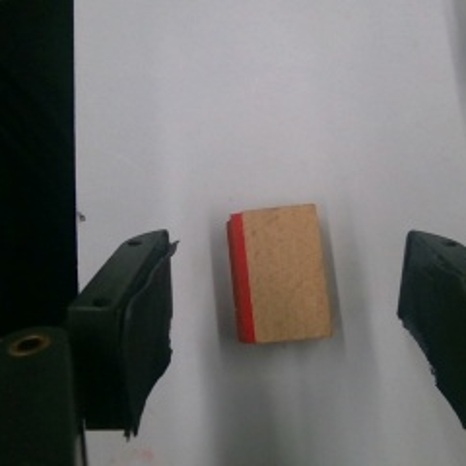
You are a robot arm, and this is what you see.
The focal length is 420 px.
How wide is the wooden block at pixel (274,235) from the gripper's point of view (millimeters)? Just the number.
24
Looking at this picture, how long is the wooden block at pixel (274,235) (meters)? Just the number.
0.035
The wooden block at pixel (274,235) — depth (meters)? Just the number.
0.112
